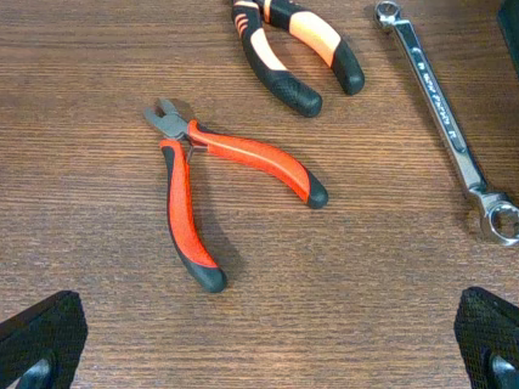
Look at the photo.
Q: Would moving the red pliers @ (254, 153) a bit to the right, as the camera sees it, bring it sideways closer to the wrench @ (503, 219)?
A: Yes.
Q: Suppose a haze effect is added that grows stronger toward the bottom of the picture; which of the wrench @ (503, 219) or the red pliers @ (254, 153) looks hazier?
A: The wrench.
Q: If the gripper drifted off the red pliers @ (254, 153) and ended up over the wrench @ (503, 219), which way did it drift, right or left?
A: Right.
